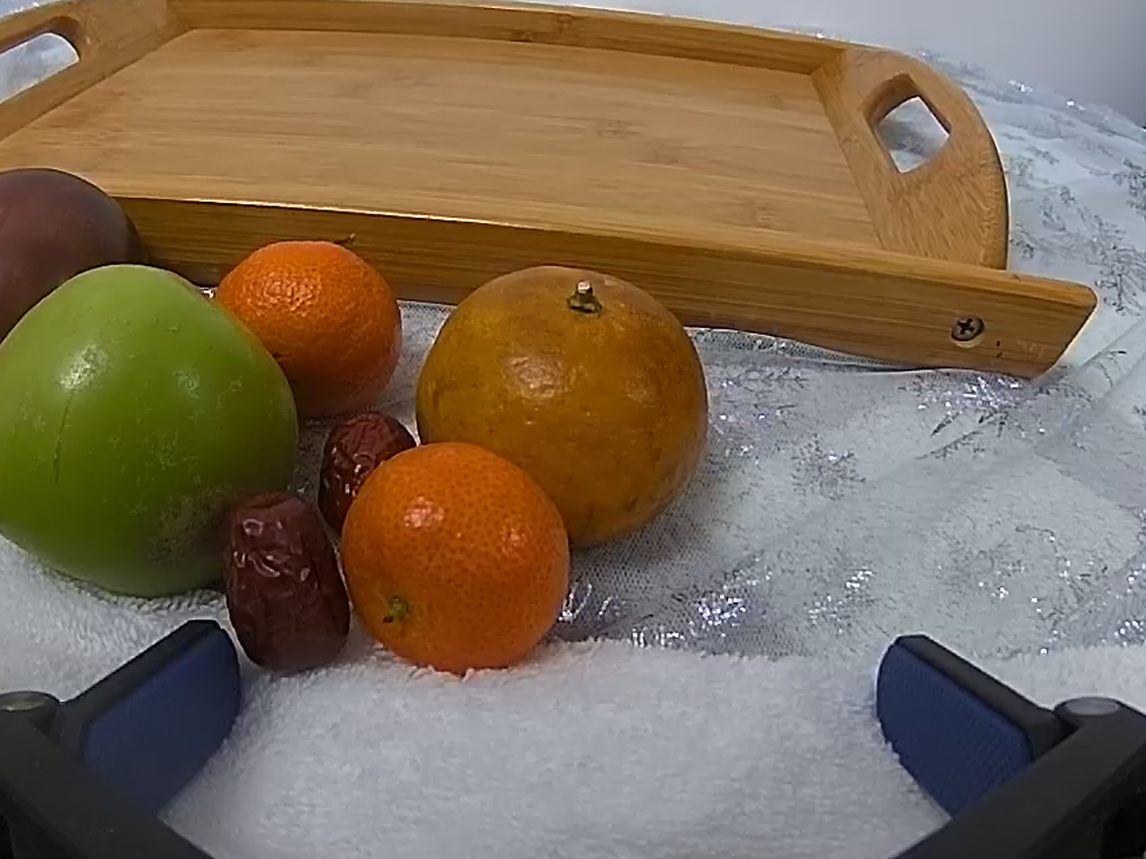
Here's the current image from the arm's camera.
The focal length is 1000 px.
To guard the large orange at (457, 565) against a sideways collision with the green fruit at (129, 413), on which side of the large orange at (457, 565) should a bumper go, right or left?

Left.

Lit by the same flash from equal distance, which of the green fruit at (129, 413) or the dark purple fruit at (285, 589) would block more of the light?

The green fruit.

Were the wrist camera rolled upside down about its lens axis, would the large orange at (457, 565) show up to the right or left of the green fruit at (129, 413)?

Left.

